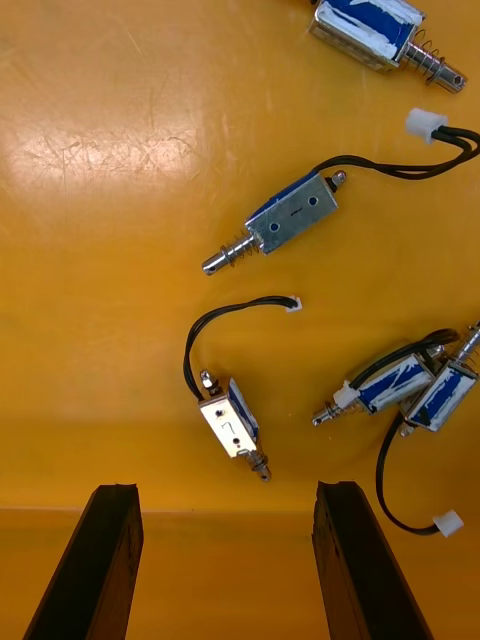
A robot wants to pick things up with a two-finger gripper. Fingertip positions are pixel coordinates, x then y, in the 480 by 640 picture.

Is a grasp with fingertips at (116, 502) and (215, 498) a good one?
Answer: No

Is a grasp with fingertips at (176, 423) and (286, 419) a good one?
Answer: Yes

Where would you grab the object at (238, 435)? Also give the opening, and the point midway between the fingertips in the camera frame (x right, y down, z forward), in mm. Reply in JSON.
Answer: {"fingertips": [[164, 413], [293, 414]], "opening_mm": 56, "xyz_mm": [-1, 45, 170]}

